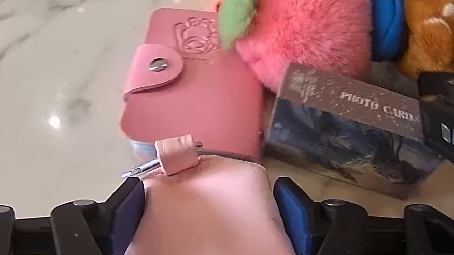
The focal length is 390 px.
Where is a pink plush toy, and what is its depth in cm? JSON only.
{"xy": [306, 14], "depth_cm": 18.5}
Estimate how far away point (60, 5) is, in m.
0.283
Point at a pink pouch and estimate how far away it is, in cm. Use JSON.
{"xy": [184, 84], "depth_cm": 20.8}
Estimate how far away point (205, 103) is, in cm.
20.1
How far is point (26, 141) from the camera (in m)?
0.208
